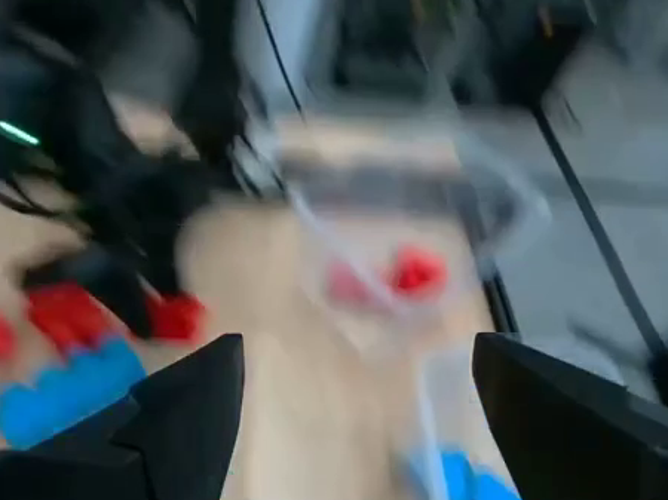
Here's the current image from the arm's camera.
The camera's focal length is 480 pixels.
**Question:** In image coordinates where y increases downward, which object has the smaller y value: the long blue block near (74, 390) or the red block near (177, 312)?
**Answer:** the red block

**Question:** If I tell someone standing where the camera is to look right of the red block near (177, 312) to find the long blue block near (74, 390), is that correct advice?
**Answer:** no

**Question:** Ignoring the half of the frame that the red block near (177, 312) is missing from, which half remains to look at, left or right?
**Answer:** left

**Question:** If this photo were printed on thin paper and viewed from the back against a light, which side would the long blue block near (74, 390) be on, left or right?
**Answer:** right

